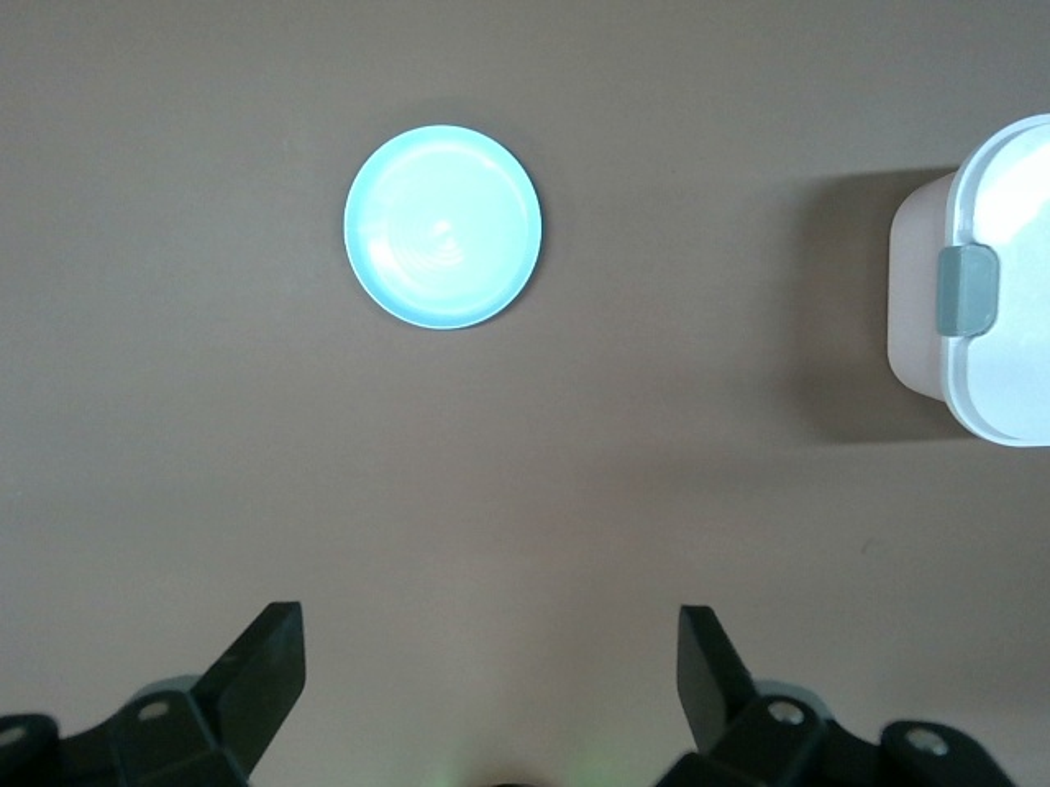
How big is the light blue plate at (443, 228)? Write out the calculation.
Real size ~ 18.4 cm
Edges: (442, 127), (442, 328)
Apparent size = 328 - 127 = 201 px
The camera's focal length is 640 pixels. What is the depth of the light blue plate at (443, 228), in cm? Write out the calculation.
Distance from the camera = focal length * real size / apparent size = 640 * 18.4 / 201 = 58.6 cm
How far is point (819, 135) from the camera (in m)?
0.585
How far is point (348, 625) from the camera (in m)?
0.674
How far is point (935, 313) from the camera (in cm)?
47.8
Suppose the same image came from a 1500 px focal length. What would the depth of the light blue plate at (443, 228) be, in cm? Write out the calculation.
Distance from the camera = focal length * real size / apparent size = 1500 * 18.4 / 201 = 137.3 cm
